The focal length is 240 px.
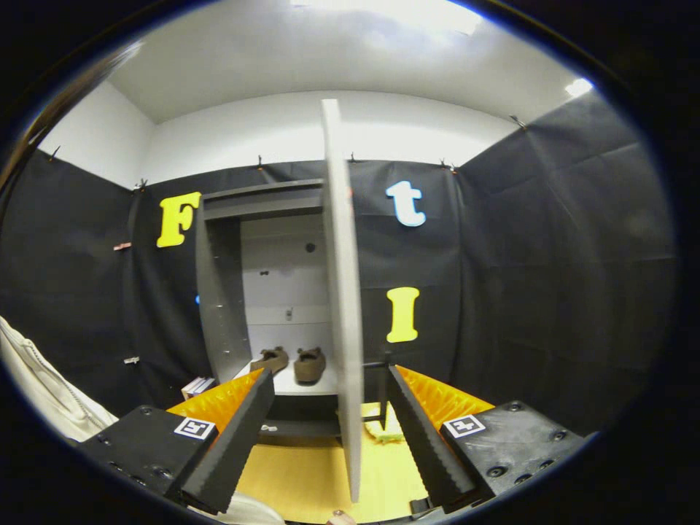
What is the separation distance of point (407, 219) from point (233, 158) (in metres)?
0.943

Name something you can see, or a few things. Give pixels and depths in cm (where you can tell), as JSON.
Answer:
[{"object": "yellow-green cloth", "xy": [386, 432]}, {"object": "wooden floor", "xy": [305, 474]}, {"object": "small box", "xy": [197, 386], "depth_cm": 58.8}, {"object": "grey shoe cabinet", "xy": [220, 292], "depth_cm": 61.3}]

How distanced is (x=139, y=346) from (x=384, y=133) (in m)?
1.839

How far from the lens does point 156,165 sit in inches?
36.83

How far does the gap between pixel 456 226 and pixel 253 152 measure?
113.0 cm

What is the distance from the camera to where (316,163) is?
1069 mm

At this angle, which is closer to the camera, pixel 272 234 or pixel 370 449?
pixel 370 449

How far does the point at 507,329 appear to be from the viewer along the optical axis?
0.803 metres

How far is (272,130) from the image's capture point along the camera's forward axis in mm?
1063

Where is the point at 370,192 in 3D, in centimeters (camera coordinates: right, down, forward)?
(9.8, -37.7, 108.4)

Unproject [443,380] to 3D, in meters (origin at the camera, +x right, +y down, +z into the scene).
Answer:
(0.510, 0.702, 1.050)

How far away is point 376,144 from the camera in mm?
1141

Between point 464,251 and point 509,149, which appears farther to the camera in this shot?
point 464,251

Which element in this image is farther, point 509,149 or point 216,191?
point 216,191

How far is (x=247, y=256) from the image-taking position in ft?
2.625

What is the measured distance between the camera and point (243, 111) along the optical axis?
1047 millimetres

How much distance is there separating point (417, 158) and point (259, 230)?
942 mm

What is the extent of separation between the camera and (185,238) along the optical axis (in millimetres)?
909
